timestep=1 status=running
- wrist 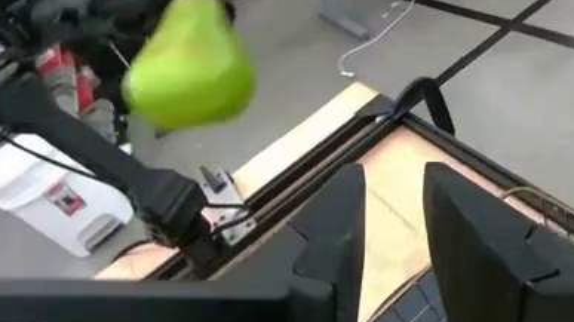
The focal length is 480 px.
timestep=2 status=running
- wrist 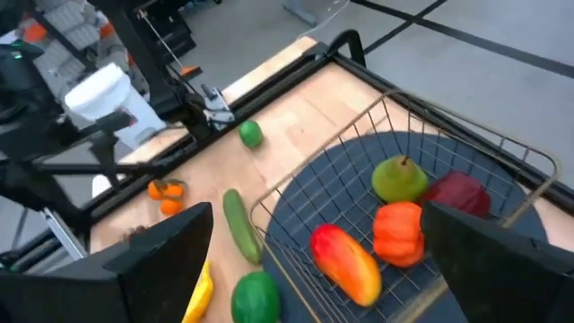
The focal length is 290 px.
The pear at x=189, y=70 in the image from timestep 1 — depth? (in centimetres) About 27.6 cm.
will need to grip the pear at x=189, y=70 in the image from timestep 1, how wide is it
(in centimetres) About 7.3 cm.
